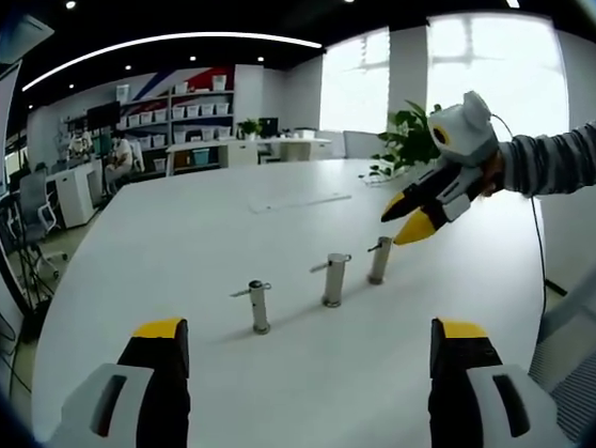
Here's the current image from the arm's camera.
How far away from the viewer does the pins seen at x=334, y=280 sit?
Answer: I'd estimate 9.5 inches.
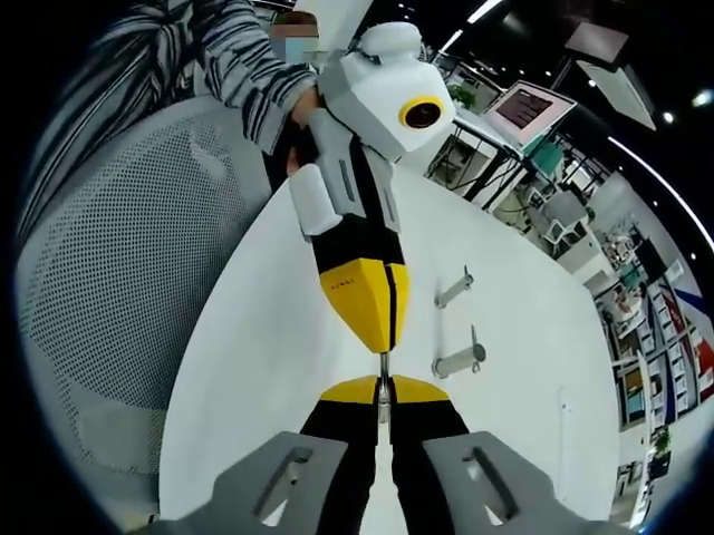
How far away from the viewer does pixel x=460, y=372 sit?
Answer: I'd estimate 10.1 inches.
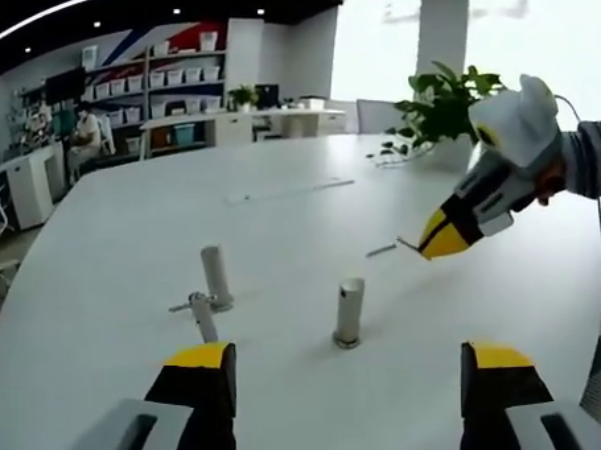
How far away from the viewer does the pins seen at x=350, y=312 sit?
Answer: I'd estimate 8.3 inches.
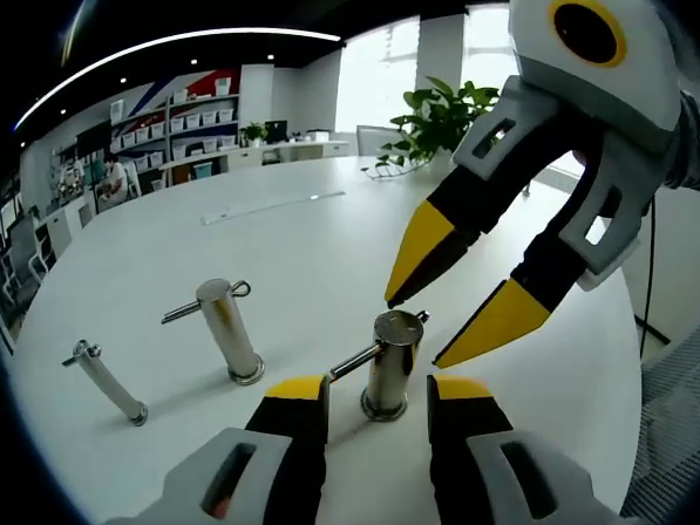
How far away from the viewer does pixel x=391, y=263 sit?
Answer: I'd estimate 10.4 inches.
